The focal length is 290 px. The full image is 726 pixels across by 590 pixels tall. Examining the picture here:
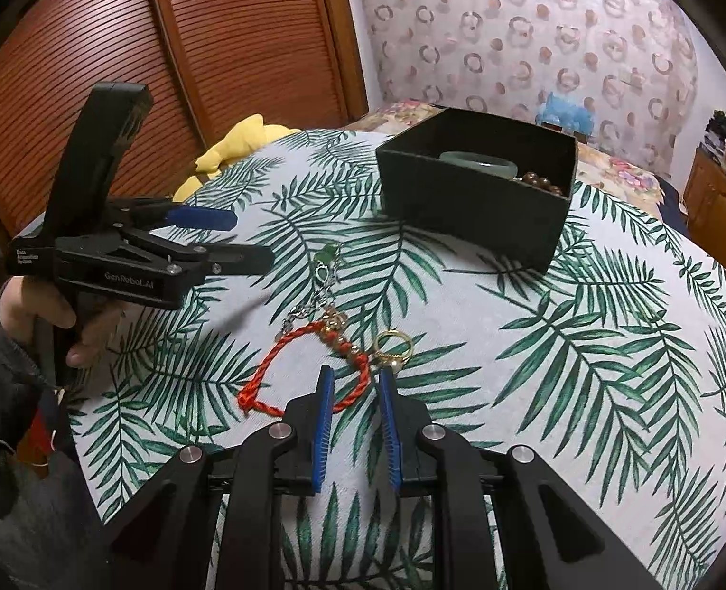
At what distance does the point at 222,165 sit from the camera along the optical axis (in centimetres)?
60.9

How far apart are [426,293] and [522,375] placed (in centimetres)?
7.2

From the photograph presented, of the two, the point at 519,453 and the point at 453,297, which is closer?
the point at 519,453

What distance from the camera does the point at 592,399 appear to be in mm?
107

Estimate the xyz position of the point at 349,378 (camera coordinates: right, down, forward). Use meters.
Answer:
(-0.007, 0.042, 0.142)

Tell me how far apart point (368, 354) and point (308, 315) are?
46mm

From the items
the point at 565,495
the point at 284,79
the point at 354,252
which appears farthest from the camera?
the point at 284,79

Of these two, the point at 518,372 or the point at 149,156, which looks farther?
the point at 149,156

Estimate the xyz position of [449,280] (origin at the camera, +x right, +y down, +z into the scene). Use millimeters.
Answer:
(52, -9, 171)

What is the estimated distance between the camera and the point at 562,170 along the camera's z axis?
0.642 feet

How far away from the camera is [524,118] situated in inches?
57.08

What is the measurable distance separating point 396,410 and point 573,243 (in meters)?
0.184

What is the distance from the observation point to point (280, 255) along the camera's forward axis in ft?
0.695

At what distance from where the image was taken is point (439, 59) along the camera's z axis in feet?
4.782

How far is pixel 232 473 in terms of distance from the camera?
0.063 m

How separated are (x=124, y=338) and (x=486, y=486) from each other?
10.70 inches

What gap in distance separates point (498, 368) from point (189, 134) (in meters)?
1.028

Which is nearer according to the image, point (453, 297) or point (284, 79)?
point (453, 297)

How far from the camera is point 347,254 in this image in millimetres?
200

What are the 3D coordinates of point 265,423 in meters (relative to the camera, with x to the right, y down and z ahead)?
(-0.049, 0.065, 0.132)

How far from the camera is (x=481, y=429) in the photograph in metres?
0.114

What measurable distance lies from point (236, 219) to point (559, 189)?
0.898 feet

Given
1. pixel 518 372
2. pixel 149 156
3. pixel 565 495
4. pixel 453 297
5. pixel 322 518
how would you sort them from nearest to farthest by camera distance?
pixel 565 495 < pixel 322 518 < pixel 518 372 < pixel 453 297 < pixel 149 156
